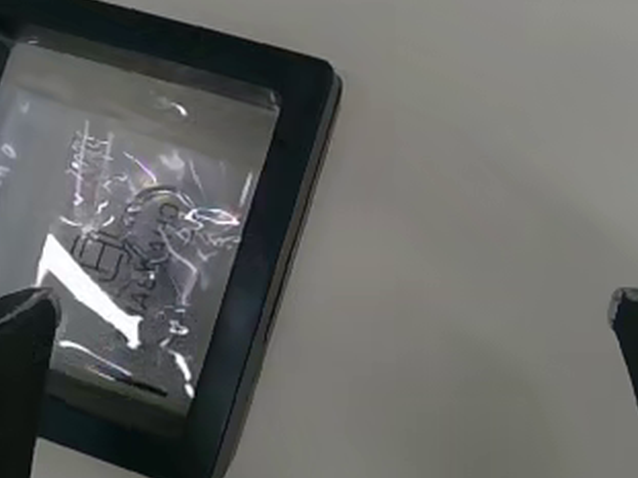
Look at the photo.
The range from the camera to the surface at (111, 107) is 5.4 inches.
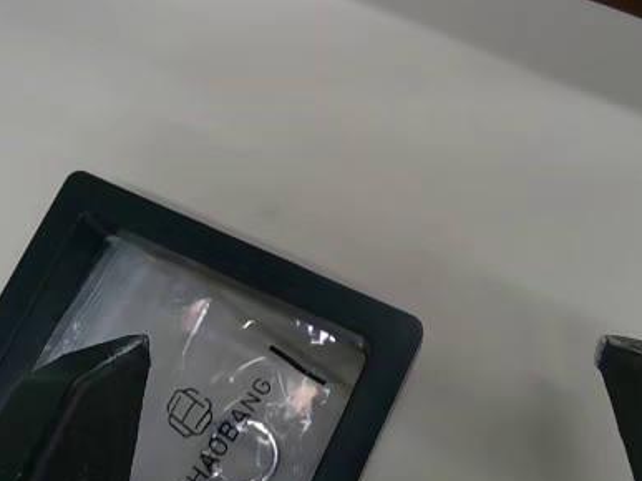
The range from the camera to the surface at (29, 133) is 5.8 inches.
